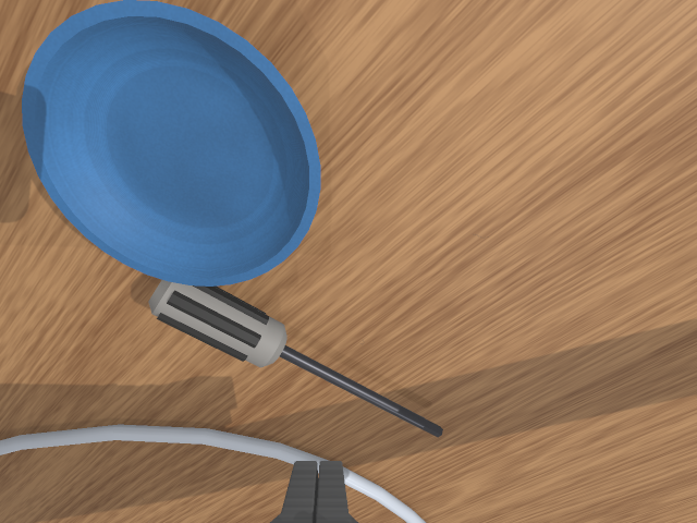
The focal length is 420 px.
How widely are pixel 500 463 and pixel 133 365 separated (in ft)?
0.582

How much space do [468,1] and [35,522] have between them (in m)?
0.356

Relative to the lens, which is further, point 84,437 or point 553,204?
point 84,437

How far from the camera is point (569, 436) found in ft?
0.631

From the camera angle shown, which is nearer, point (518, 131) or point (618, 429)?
point (518, 131)

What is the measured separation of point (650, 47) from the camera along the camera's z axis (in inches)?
4.09

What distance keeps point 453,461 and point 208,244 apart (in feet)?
0.525

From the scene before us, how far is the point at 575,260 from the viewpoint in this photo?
0.458 feet

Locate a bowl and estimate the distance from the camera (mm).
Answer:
(171, 143), 118 mm

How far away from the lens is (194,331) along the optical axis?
13.9cm

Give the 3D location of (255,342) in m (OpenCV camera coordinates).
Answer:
(-0.032, 0.028, 0.142)

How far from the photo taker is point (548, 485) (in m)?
0.216

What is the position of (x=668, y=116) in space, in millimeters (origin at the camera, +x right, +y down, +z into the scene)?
(86, -39, 113)

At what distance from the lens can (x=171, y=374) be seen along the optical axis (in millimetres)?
179

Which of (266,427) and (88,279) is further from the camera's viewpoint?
(266,427)

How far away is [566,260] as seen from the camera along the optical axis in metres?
0.140

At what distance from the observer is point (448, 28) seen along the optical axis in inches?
4.07

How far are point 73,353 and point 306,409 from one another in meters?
0.101

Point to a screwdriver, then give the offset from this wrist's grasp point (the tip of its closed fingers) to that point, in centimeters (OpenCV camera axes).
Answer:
(254,338), offset (-2.3, -4.1, 1.4)
